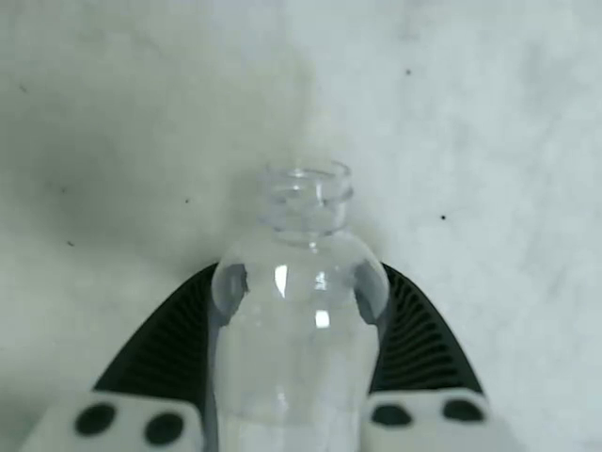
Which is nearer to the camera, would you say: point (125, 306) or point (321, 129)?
Point (321, 129) is in front.
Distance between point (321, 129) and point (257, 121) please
Roughly 17 millimeters in a straight line.
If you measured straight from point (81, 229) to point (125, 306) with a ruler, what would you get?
The distance is about 28 millimeters.
